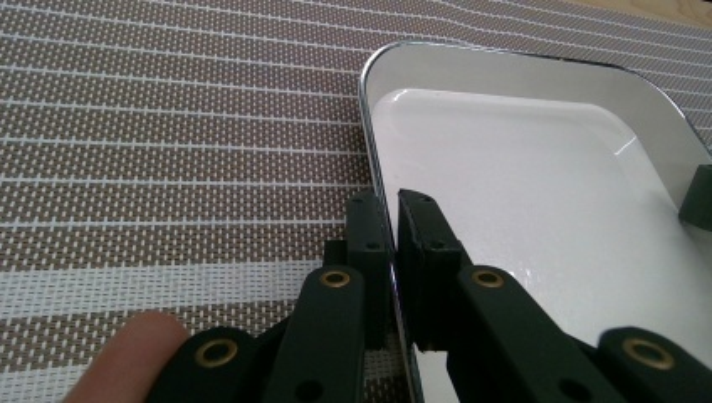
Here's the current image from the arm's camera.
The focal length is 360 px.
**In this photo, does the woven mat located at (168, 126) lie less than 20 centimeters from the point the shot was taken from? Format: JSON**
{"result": true}

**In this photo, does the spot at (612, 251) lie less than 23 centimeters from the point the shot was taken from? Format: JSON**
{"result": true}

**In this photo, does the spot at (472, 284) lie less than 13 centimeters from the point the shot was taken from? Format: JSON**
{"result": true}

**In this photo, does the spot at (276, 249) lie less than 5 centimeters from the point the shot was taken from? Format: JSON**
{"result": false}

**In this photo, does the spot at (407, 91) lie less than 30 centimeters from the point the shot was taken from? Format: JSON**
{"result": true}

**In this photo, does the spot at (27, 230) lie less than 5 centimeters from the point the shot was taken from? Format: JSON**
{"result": false}

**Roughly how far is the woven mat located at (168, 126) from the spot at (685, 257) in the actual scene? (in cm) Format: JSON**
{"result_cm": 20.4}

